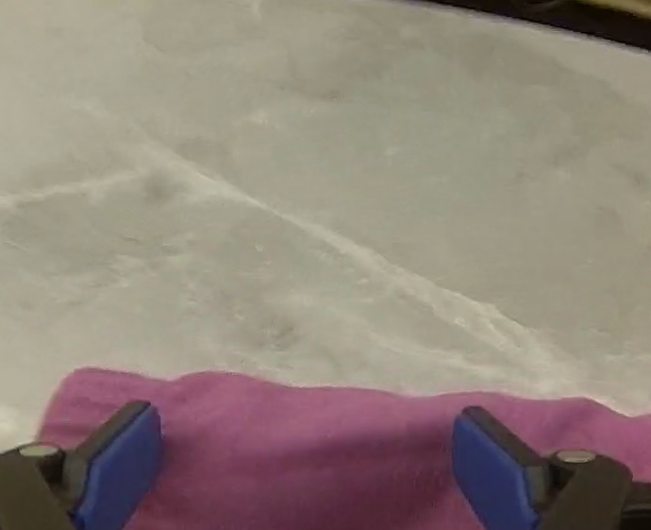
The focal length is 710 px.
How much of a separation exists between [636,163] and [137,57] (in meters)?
0.266

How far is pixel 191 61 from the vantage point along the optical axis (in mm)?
355

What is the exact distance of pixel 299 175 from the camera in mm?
295

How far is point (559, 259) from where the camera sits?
10.67 inches

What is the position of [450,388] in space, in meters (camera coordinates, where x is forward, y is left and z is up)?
(0.226, -0.041, -0.041)

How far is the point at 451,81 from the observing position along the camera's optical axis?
1.179 ft

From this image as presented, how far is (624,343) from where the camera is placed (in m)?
0.243

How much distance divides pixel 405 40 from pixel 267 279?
201 millimetres

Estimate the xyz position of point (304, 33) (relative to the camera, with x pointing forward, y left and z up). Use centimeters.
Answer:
(38.4, 1.2, 13.2)

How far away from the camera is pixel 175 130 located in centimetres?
31.2

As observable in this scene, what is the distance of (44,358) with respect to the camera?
220mm

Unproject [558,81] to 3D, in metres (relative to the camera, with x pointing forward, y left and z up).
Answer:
(0.369, -0.131, 0.102)

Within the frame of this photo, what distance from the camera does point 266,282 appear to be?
0.252 m

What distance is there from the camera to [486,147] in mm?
320

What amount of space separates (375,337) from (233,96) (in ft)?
0.515

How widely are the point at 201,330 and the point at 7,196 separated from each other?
4.46 inches

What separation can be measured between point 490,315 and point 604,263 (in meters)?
0.063
